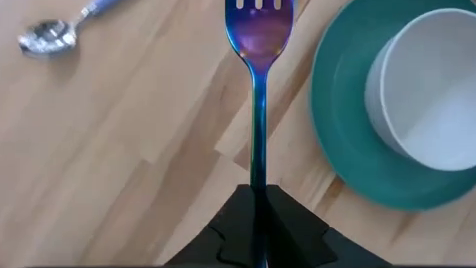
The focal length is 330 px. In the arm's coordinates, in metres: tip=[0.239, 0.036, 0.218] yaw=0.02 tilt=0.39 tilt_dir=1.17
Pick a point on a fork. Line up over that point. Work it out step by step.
Fork: at (260, 32)
Spot straight below the gripper: (206, 163)
Error right in the image ≈ -0.002 m
Error up in the image ≈ 0.056 m
Image right, in the arm's axes = (cos(yaw), sin(yaw)) = (cos(0.02), sin(0.02)) = (1.000, 0.020)
Image up, in the arm's axes = (-sin(yaw), cos(yaw)) = (-0.020, 1.000)
Move = error right × image right + error up × image up = -0.002 × (1.000, 0.020) + 0.056 × (-0.020, 1.000) = (-0.003, 0.056) m
New position = tip + move = (0.239, 0.036) + (-0.003, 0.056) = (0.236, 0.092) m
Length of the move = √((-0.003)² + 0.056²) = 0.056 m
Lined up before moving (within 0.02 m)? 0.056 ≥ 0.02, so no
